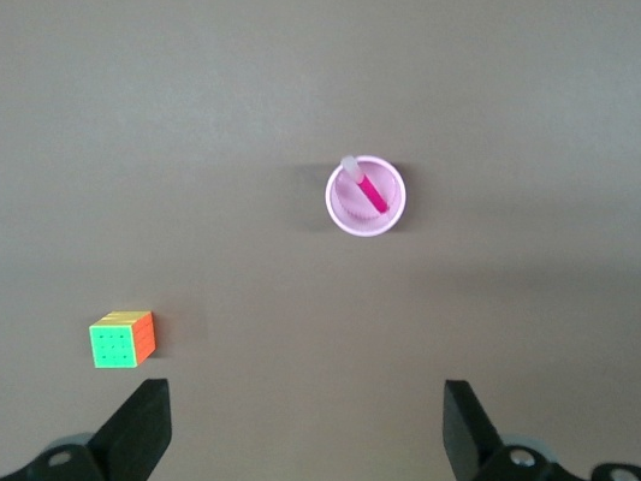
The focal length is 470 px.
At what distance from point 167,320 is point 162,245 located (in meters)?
0.11

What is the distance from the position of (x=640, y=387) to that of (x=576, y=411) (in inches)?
3.60

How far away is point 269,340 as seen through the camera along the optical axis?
2.210ft

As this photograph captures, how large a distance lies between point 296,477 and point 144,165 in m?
0.51

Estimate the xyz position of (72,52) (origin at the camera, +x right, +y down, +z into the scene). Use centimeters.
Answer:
(-33.0, -25.1, 62.5)

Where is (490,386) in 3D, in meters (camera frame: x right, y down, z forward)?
(0.240, 0.206, 0.651)

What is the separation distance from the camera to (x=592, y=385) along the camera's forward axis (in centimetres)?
63.5

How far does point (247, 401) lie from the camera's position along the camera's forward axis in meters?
0.70

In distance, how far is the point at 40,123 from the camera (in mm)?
648

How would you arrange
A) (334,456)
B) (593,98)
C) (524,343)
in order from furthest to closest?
(334,456), (524,343), (593,98)

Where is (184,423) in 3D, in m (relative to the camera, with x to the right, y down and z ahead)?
(-0.205, 0.278, 0.714)

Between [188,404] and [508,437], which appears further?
[188,404]

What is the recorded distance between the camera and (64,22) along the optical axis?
0.62m

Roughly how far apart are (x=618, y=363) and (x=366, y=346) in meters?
0.35

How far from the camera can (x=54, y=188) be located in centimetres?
66.4

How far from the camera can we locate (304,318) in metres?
0.66

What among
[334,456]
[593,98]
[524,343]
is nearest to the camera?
[593,98]

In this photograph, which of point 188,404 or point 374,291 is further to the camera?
point 188,404

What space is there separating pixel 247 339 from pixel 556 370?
1.434ft

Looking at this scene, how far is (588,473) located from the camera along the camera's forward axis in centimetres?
65.9

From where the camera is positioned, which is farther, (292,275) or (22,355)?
(22,355)

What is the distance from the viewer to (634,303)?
0.61 metres

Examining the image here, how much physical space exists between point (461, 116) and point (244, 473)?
23.98 inches
